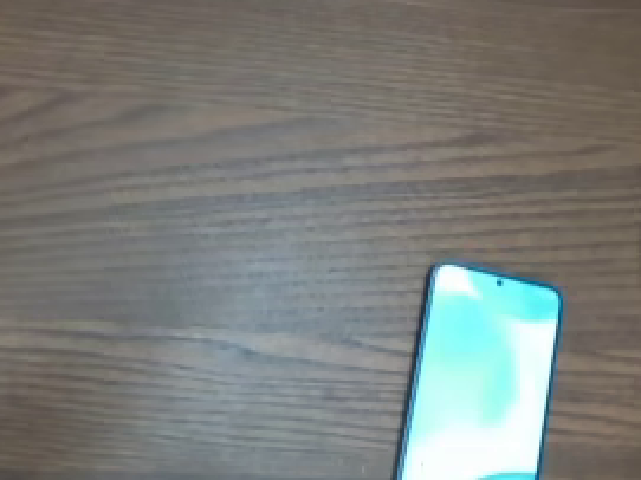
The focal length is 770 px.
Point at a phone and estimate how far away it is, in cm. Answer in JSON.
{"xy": [488, 334], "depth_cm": 40.9}
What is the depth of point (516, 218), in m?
0.431
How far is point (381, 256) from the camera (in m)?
0.415
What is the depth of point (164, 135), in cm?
40.7
